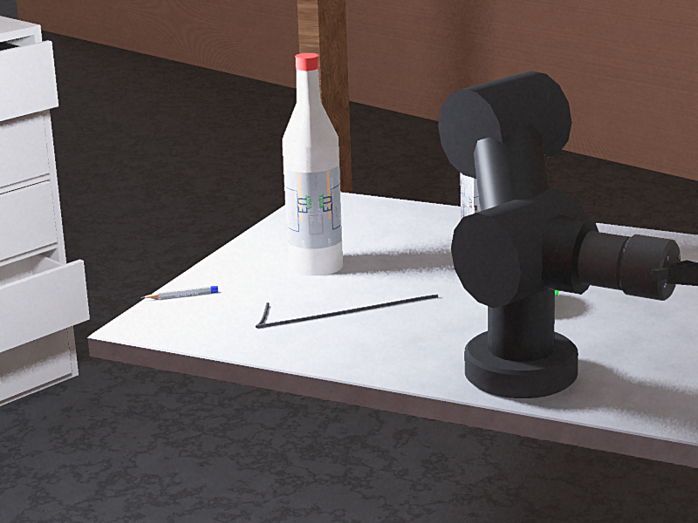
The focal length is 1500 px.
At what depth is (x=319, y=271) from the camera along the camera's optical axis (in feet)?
6.799

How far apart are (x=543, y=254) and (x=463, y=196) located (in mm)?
556

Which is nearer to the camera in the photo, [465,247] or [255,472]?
[465,247]

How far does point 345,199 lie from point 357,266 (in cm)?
29.2

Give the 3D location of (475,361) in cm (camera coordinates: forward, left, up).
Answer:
(172.2, -14.4, -11.4)

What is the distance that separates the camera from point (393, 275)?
206.5 centimetres

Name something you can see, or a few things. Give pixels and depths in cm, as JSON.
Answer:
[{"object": "bottle", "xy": [311, 179], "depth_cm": 202.4}]

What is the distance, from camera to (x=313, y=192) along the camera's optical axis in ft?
6.660

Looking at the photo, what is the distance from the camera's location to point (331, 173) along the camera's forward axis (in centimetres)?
203.2

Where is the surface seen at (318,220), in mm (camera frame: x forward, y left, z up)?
(2046, 41, 55)

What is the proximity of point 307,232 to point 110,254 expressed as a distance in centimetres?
198.2

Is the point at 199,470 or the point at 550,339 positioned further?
the point at 199,470

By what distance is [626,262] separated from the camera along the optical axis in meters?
1.472

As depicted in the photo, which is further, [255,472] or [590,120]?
[590,120]

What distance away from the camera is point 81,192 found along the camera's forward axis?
14.594 ft

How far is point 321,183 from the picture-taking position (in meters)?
2.028

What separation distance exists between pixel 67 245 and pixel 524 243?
8.852ft

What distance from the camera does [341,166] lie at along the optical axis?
3.449 meters
